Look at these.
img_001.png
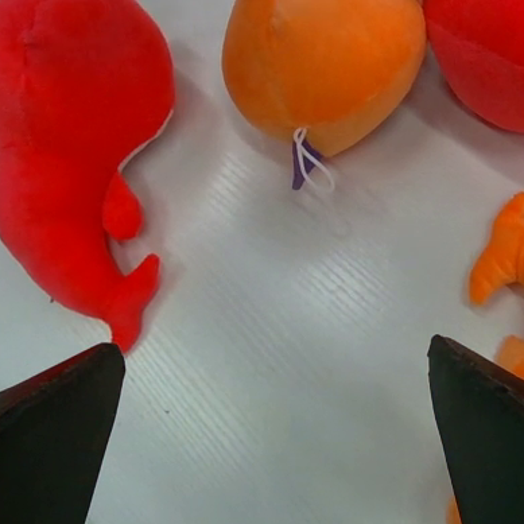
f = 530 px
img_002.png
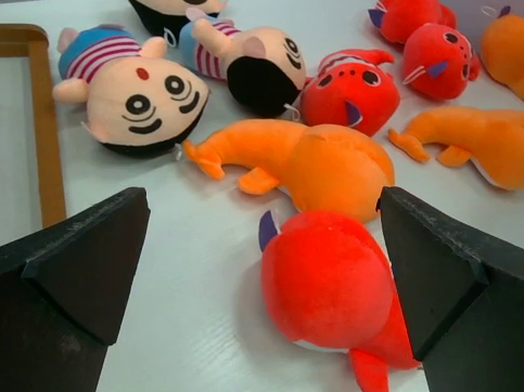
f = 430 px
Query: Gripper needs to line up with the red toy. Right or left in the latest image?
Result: right
